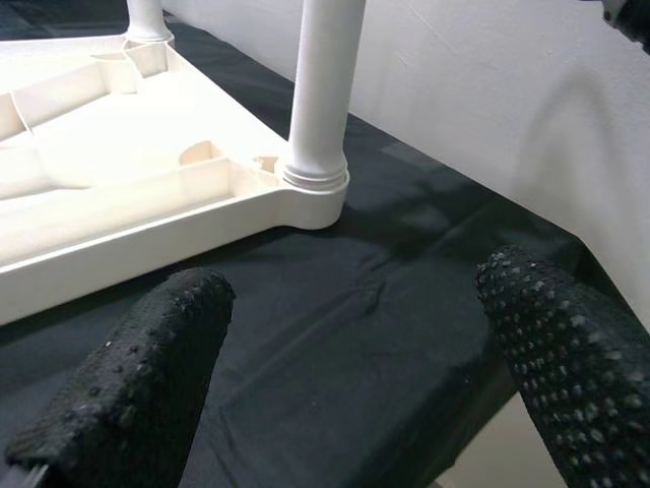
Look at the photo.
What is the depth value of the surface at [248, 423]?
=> approximately 24.1 centimetres
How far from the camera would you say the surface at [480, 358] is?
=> approximately 30.0 centimetres
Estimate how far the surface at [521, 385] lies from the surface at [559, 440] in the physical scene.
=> approximately 1.3 centimetres
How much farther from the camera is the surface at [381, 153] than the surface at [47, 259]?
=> approximately 24.7 centimetres
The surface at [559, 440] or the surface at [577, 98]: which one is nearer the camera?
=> the surface at [559, 440]
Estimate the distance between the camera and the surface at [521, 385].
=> approximately 8.2 centimetres
